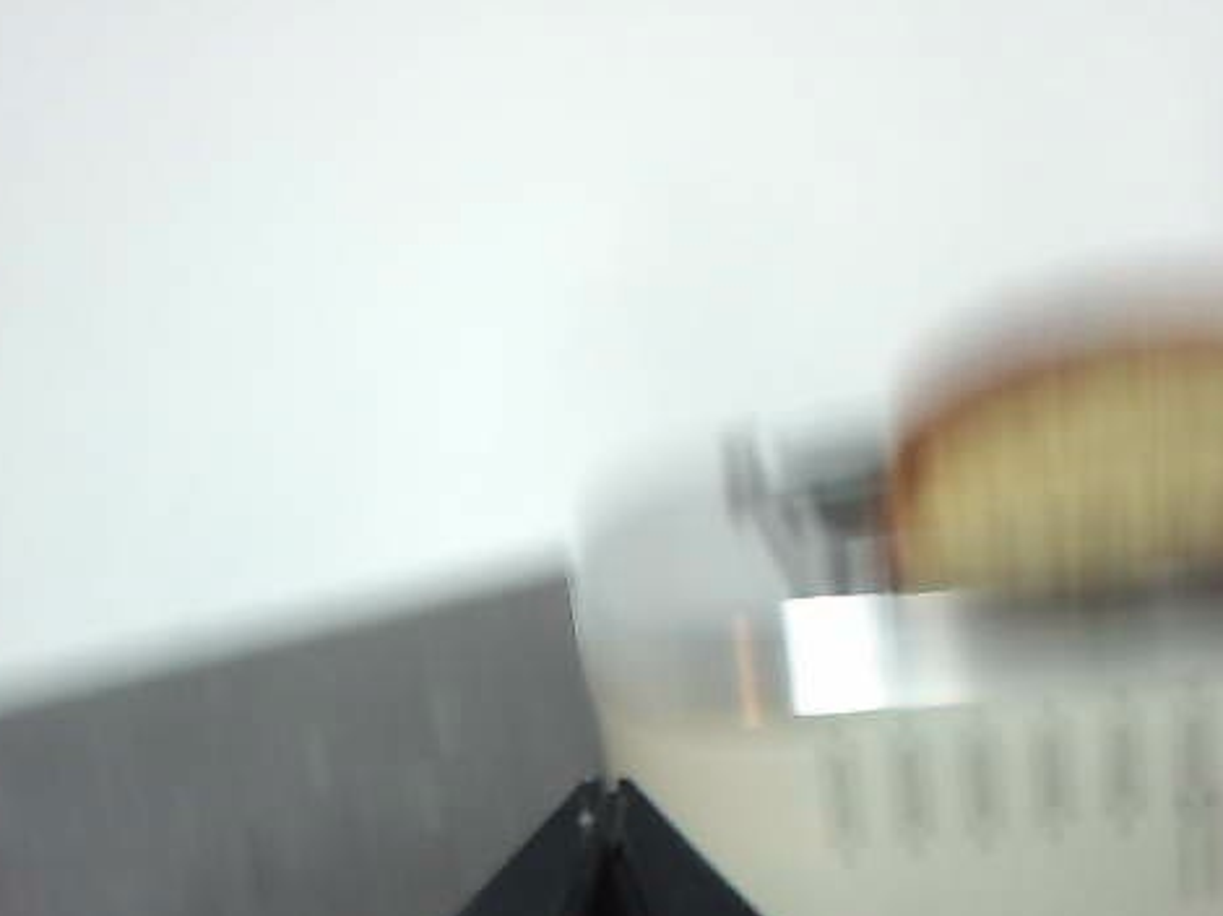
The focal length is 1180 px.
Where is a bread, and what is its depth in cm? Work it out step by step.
Location: (1096, 461)
Opposite edges: (1127, 337), (1156, 574)
Size in the image = sqrt((1156 - 1127)^2 + (574 - 337)^2) = 239 px
Real size ≈ 4.7 cm
Depth = focal length * real size / size in the image = 1180 * 4.7 / 239 = 23.2 cm
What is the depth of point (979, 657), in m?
0.216
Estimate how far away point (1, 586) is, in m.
0.710
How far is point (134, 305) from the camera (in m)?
0.669
